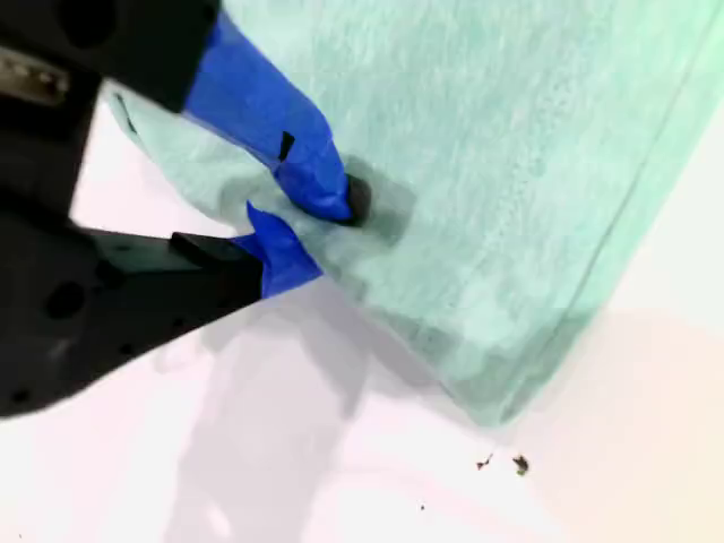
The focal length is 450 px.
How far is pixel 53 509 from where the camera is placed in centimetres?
16.1

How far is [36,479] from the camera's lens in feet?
0.556

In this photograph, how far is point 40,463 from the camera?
17.0cm

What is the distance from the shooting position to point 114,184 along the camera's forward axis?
16.9 cm

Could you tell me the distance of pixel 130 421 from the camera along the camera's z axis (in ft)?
0.474

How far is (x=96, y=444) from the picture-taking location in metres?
0.152

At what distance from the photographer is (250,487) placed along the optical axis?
113mm
